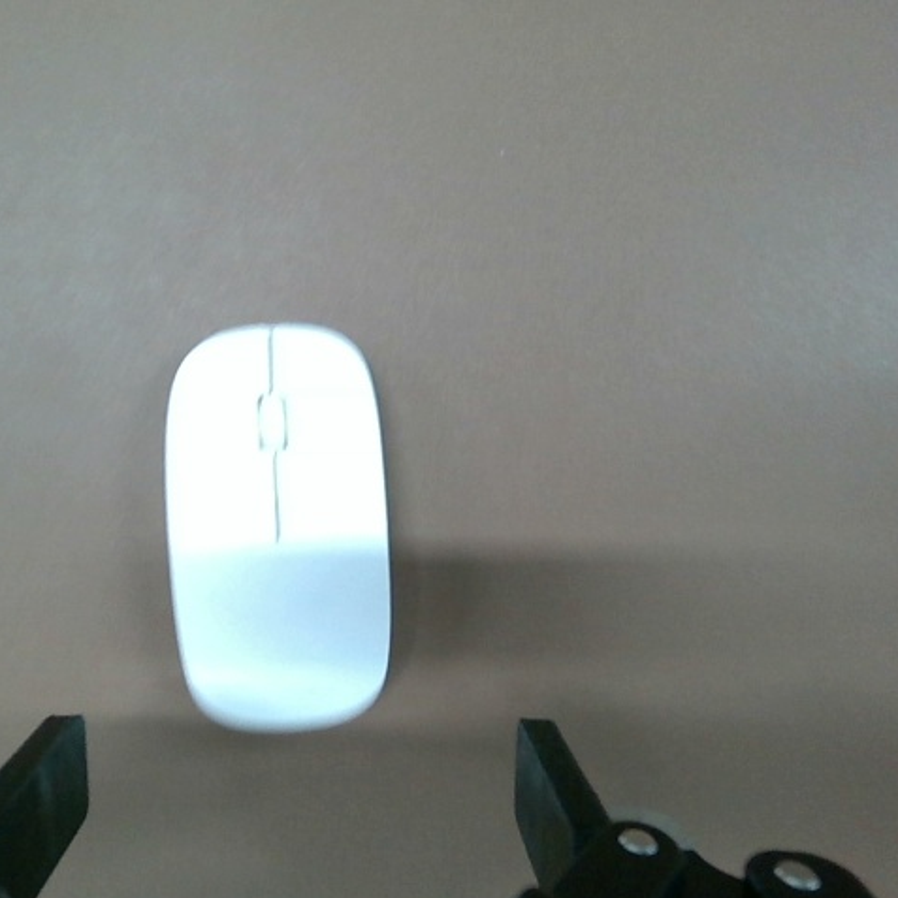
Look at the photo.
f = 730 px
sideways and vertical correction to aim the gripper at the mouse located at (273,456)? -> Roughly 0.4 inches to the left and 2.4 inches up.
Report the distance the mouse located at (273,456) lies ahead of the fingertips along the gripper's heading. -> Something like 1.4 inches.
